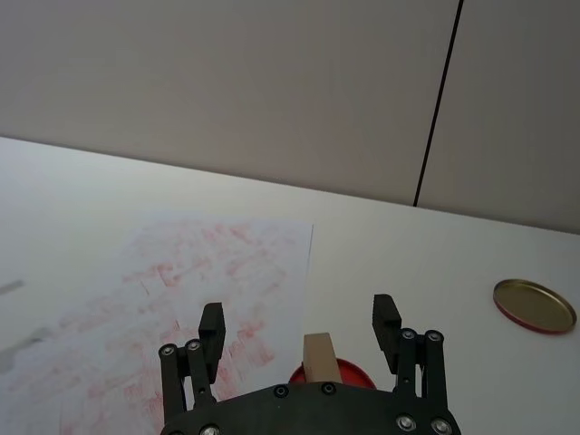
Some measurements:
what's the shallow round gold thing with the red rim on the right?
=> It looks like a metal lid lying with its gold inner side up.
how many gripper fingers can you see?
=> two
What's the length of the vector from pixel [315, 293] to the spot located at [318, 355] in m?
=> 0.111
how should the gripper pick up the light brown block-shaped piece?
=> Straddle it with the two fingers and close gently on its opposite sides, then lift straight up.
